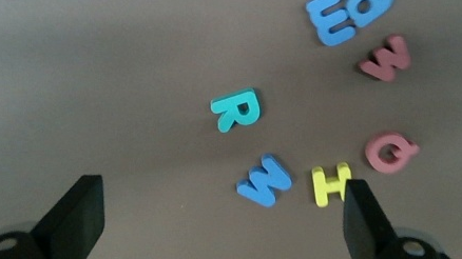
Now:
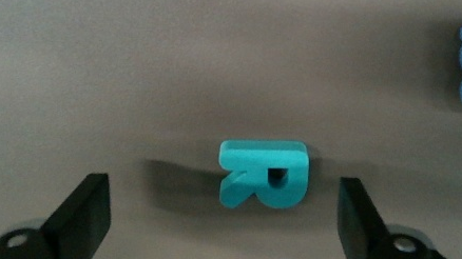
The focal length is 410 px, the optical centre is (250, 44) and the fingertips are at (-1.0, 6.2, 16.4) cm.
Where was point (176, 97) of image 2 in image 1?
[178, 85]
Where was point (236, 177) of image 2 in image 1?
[223, 115]
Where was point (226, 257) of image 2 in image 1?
[235, 161]
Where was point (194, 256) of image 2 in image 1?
[218, 166]
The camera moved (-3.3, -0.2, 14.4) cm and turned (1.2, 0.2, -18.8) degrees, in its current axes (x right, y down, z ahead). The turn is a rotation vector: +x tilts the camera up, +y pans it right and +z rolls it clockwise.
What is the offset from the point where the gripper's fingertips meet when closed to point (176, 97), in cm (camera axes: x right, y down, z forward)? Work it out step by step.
Same point in image 1: (178, 85)
Lens distortion: small
With the camera's turn undone = (178, 85) rotated by (-1.2, -0.2, 18.8) degrees = (166, 68)
Parallax in y = 68 - 97 = -29 px
Pixels from centre = 68 - 44 = 24 px
Depth = (focal length · move down - pixels from centre · move ahead) / parallax = (410 · (-0.2) - 24 · 14.4) / (-29) = (-82 - 345.6) / (-29) = -427.6 / (-29) = 14.7 cm
Right of the camera = (x - centre x) · depth / focal length = (176 - 250) · 14.7 / 410 = -2.7 cm
Down from the camera = (y - centre y) · depth / focal length = (97 - 44) · 14.7 / 410 = 1.9 cm
From the fingertips = (right, down, depth) - fingertips = (-2.7, 1.9, 14.7) - (-1.0, 6.2, 16.4) = (-1.7, -4.3, -1.7) cm
Would closing now pinch that exact spot? no
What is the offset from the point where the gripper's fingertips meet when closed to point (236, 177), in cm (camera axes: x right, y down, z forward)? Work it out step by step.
Same point in image 1: (223, 115)
Lens distortion: small
With the camera's turn undone = (223, 115) rotated by (-1.2, -0.2, 18.8) degrees = (199, 111)
Parallax in y = 111 - 177 = -66 px
Pixels from centre = 111 - 44 = 67 px
Depth = (focal length · move down - pixels from centre · move ahead) / parallax = (410 · (-0.2) - 67 · 14.4) / (-66) = (-82 - 964.8) / (-66) = -1046.8 / (-66) = 15.9 cm
Right of the camera = (x - centre x) · depth / focal length = (236 - 250) · 15.9 / 410 = -0.5 cm
Down from the camera = (y - centre y) · depth / focal length = (177 - 44) · 15.9 / 410 = 5.2 cm
From the fingertips = (right, down, depth) - fingertips = (-0.5, 5.2, 15.9) - (-1.0, 6.2, 16.4) = (0.5, -1.0, -0.5) cm
Would closing now pinch that exact spot? maybe
